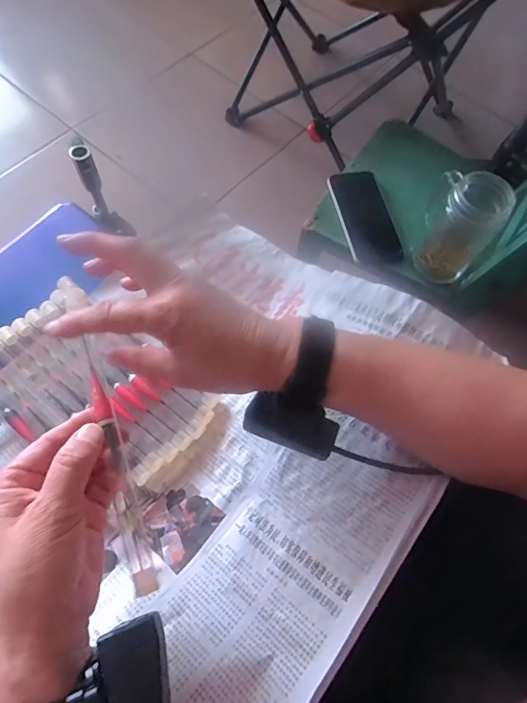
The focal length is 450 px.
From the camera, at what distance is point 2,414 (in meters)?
0.408

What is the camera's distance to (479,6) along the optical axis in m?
0.676

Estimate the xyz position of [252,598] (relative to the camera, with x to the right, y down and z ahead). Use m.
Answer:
(-0.008, 0.186, 0.339)

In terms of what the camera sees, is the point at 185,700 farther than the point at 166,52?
No

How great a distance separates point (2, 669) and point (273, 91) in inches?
46.33

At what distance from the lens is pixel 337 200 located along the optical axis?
2.263 feet

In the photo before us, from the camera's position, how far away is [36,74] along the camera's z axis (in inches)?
71.99

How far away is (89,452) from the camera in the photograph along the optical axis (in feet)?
0.882

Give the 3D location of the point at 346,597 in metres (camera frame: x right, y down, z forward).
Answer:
(0.059, 0.176, 0.322)

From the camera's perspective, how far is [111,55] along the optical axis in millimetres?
1705

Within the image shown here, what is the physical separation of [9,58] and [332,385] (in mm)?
2187

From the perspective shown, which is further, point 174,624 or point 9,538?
point 174,624

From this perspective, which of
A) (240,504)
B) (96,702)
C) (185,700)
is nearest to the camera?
(96,702)

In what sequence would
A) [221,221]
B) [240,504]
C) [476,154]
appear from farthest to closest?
[476,154], [221,221], [240,504]

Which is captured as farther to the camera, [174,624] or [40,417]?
[40,417]

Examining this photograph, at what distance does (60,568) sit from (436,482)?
0.858 feet

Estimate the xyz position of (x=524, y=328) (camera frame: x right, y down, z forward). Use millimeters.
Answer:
(616, -55, 1062)

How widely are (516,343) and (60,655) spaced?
3.790 feet

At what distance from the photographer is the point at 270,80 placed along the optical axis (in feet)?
3.532

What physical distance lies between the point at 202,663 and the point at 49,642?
0.121 metres

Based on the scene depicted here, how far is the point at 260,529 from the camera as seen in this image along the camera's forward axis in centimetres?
36.4

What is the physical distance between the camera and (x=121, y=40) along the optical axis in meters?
1.650

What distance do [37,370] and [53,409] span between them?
0.145 ft
